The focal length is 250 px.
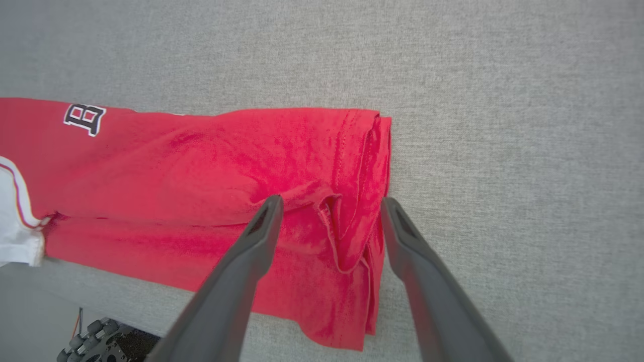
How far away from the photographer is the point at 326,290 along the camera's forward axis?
0.485 feet

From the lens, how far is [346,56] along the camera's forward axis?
169 millimetres

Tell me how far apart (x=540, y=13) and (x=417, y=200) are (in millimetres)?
140

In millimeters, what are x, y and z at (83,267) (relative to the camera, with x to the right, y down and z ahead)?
(-218, 81, 217)

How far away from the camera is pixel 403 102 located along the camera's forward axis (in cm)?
15.5

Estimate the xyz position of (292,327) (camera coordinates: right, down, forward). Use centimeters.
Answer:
(-1.9, 9.7, 16.1)

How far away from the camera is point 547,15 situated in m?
0.143

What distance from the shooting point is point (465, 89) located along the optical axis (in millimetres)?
147

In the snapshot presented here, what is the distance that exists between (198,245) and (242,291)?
12.5 cm

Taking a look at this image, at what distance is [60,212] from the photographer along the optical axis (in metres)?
0.200

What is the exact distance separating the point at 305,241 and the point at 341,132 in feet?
0.221

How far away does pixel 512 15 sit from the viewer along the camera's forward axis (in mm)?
148

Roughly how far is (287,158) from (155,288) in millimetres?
153

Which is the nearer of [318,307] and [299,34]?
[318,307]

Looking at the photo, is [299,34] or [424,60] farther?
[299,34]

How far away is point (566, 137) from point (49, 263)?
0.437 meters

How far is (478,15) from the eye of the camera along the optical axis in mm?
153

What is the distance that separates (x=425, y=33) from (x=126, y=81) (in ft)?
0.833

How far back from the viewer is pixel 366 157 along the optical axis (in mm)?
143

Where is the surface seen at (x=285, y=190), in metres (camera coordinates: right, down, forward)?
(-0.023, 0.007, 0.155)
